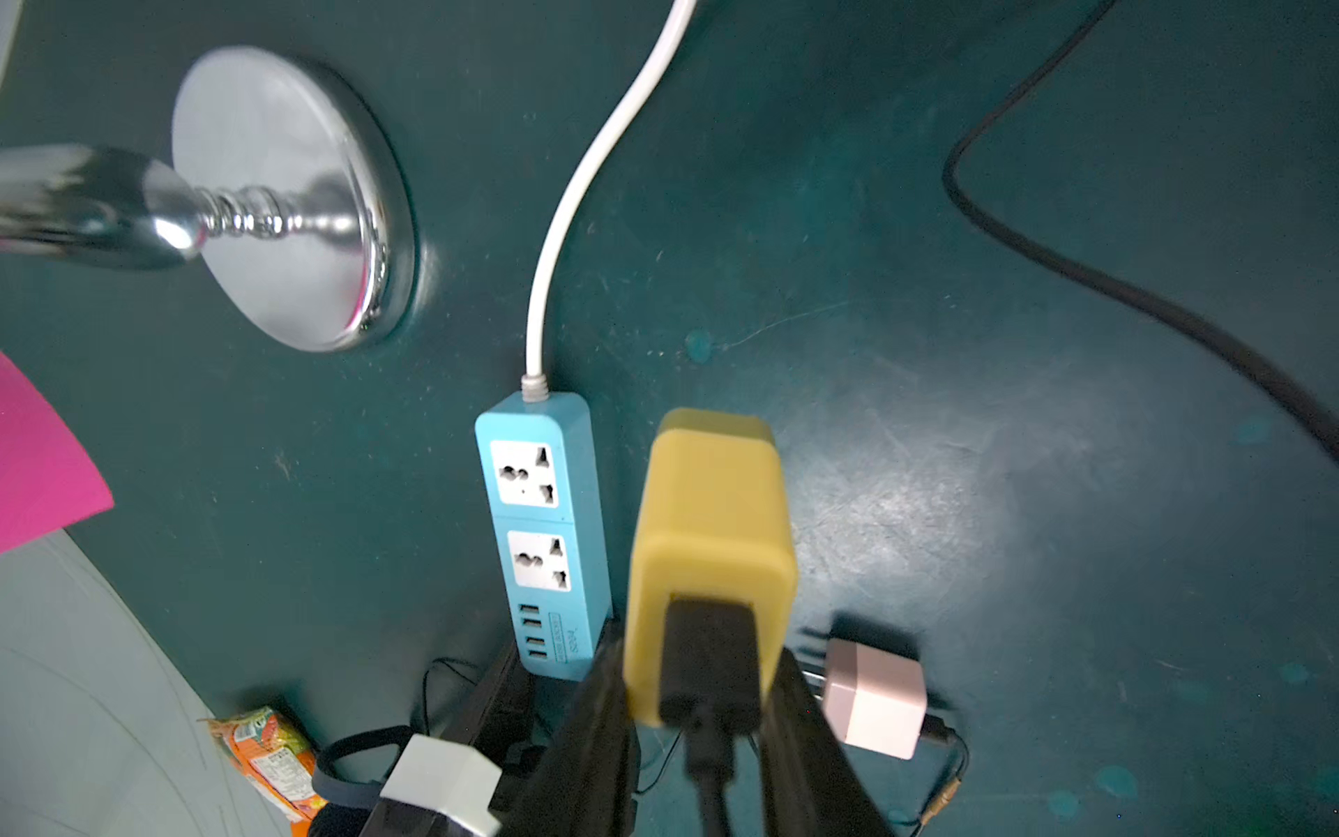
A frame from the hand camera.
**From the camera's point of view, which is nearer: the yellow plug block or the light-blue power strip? Answer in a sentence.**
The nearer to the camera, of the yellow plug block and the light-blue power strip, is the yellow plug block.

**Please check if the light-blue power strip's width goes beyond 10 cm. Reply YES or NO.**
NO.

**From the image, estimate how long the light-blue power strip really is. Answer in a sentence.**
The physical length of the light-blue power strip comes to roughly 15.6 cm.

